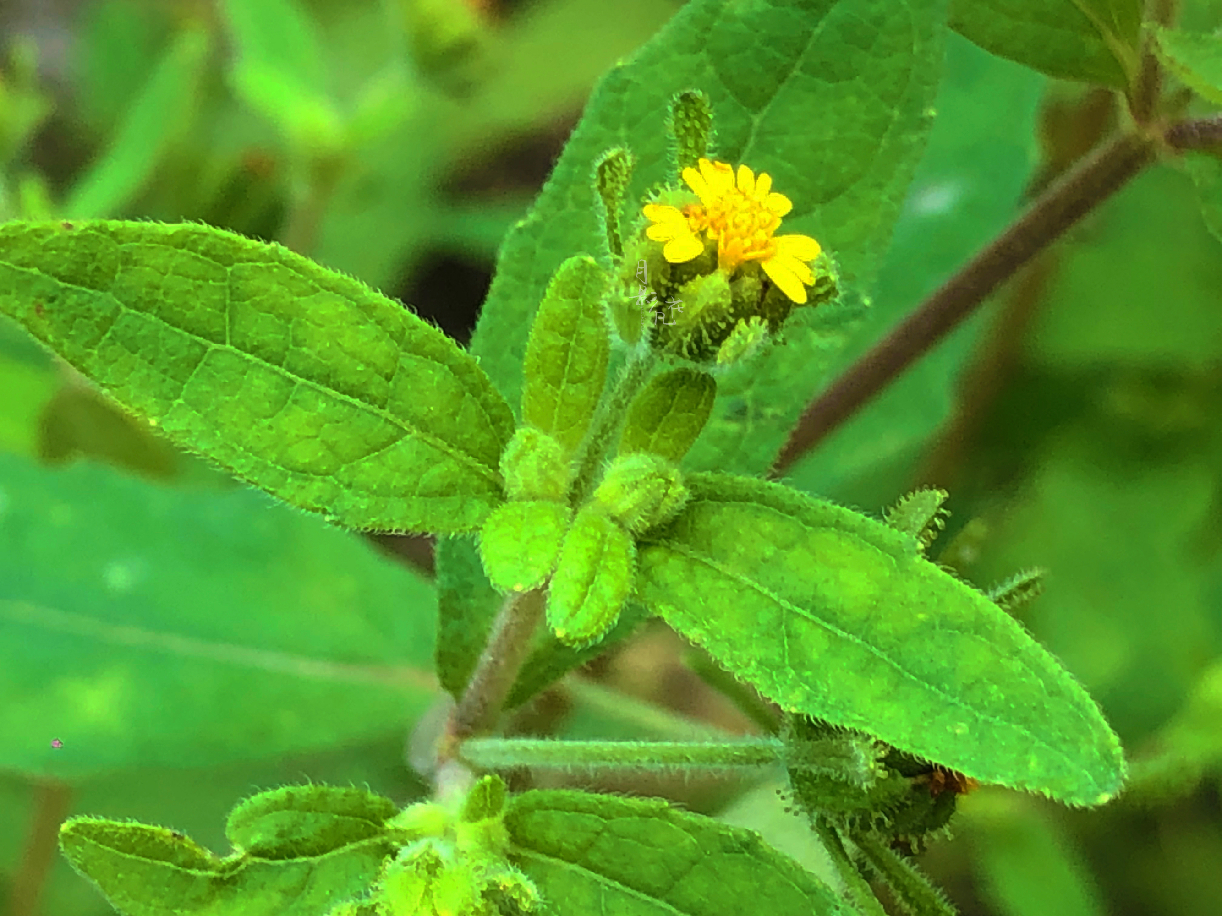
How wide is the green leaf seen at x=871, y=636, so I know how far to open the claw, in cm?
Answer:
0.8 centimetres
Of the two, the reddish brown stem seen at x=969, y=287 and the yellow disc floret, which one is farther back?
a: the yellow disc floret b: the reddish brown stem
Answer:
b
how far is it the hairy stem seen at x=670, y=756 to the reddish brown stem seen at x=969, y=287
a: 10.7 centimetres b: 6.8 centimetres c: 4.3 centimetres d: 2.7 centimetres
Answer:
c
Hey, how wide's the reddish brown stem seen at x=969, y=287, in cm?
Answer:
0.2 centimetres
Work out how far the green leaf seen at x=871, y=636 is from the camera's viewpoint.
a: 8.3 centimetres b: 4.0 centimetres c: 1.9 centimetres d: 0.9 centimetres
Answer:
a
